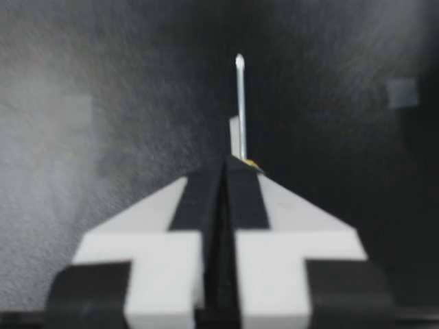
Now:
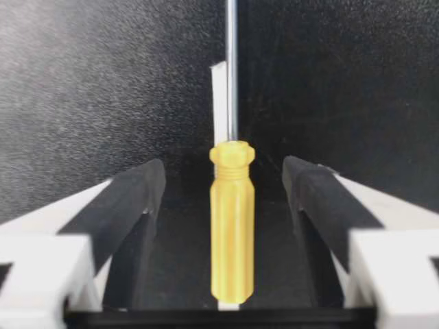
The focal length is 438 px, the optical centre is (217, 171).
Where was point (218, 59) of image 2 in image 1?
[234, 115]
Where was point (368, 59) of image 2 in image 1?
[323, 112]
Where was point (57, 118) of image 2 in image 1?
[135, 150]
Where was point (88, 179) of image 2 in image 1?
[151, 188]
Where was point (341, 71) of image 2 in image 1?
[307, 119]
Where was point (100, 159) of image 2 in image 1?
[160, 175]
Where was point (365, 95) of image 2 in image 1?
[323, 133]
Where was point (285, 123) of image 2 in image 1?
[275, 151]
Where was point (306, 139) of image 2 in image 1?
[289, 160]
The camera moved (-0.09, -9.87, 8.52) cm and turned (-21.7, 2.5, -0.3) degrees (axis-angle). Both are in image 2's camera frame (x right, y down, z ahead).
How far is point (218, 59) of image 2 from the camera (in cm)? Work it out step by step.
Same point in image 1: (234, 115)
Lens distortion: small
Corrected for the turn = (234, 115) rotated by (21.7, -2.5, 0.3) degrees = (216, -71)
Disparity in y = -71 - 59 = -130 px
Pixels from centre = -71 - 171 = -242 px
Depth = (focal length * move down - pixels from centre * move ahead) / disparity = (438 * (-9.87) - (-242) * 8.52) / (-130) = (-4323.06 - (-2061.84)) / (-130) = -2261.22 / (-130) = 17.4 cm
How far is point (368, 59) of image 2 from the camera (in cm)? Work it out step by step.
Same point in image 1: (323, 112)
Lens distortion: small
Corrected for the turn = (323, 112) rotated by (21.7, -2.5, 0.3) degrees = (317, -73)
Disparity in y = -73 - 59 = -132 px
Pixels from centre = -73 - 171 = -244 px
Depth = (focal length * move down - pixels from centre * move ahead) / disparity = (438 * (-9.87) - (-244) * 8.52) / (-132) = (-4323.06 - (-2078.88)) / (-132) = -2244.18 / (-132) = 17.0 cm
